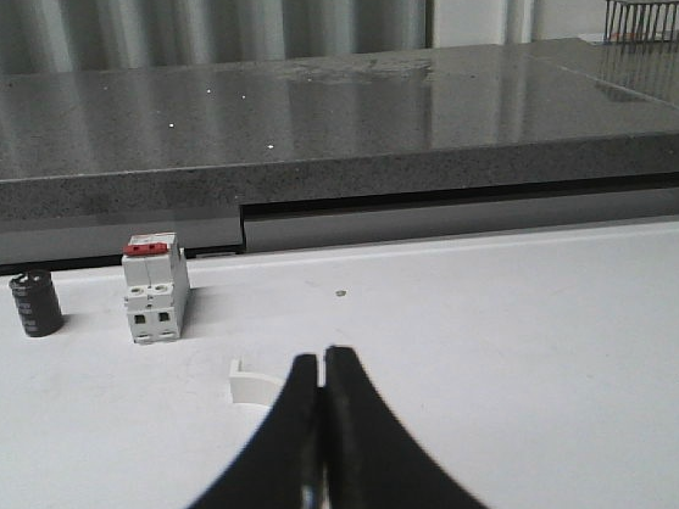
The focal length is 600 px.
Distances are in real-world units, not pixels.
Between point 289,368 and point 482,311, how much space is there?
0.16 meters

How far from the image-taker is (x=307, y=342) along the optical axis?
45.8 centimetres

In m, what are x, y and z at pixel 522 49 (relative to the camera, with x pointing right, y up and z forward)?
(0.312, 0.351, 1.032)

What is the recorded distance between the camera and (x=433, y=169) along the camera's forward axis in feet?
1.84

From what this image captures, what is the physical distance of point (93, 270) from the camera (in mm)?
573

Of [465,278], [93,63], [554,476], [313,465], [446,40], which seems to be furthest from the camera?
[446,40]

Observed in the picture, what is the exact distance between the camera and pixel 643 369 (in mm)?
417

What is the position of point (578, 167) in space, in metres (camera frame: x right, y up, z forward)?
(0.226, 0.083, 0.578)

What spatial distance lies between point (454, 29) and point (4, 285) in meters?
0.85

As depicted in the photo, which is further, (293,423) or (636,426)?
(636,426)

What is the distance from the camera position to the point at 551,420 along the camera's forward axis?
37.8 centimetres

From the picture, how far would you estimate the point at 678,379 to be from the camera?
40.7 cm

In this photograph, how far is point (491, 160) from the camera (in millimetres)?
563

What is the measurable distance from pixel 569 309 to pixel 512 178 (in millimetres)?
147

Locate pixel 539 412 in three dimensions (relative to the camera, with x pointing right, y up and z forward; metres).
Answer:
(0.124, -0.098, 0.385)

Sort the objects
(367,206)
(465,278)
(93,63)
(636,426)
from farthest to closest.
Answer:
(93,63), (367,206), (465,278), (636,426)

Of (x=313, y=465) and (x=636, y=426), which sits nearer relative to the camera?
(x=313, y=465)

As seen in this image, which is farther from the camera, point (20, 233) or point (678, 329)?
point (20, 233)

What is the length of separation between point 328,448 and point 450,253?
0.49m

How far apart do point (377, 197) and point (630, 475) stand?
33.5cm

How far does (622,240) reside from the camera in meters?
0.59

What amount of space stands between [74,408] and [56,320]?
0.10 metres

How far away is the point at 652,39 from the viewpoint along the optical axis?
1.05 meters
